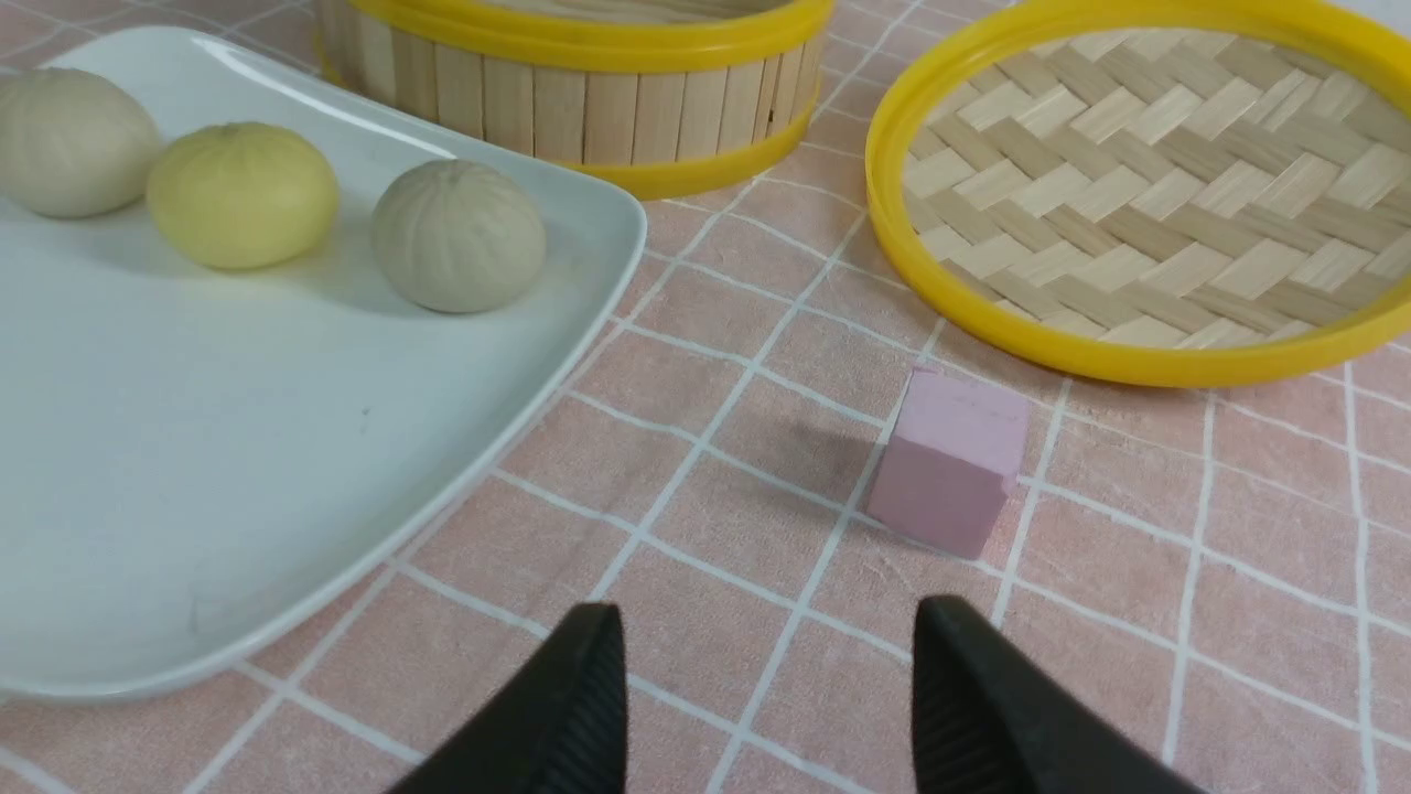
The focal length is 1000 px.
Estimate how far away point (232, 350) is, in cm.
29.9
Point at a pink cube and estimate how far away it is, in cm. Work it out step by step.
Pixel: (952, 459)
Opposite edges: (923, 542), (979, 383)
Apparent size = √((979 − 923)² + (542 − 383)²) = 169 px
Physical size ≈ 4.8 cm
Distance = focal length × physical size / apparent size = 1000 × 4.8 / 169 = 28.4 cm
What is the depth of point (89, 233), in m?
0.328
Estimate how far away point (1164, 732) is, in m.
0.253
